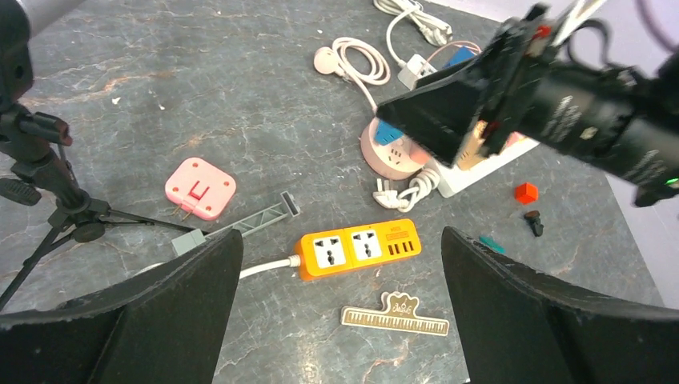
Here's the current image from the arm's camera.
In the direction the gripper is pointing, how far off is the blue plug at (x=385, y=136), in inches?
10.8
How far must I translate sideways so my jaws align with the blue plug at (x=385, y=136), in inches?
right by 2.3
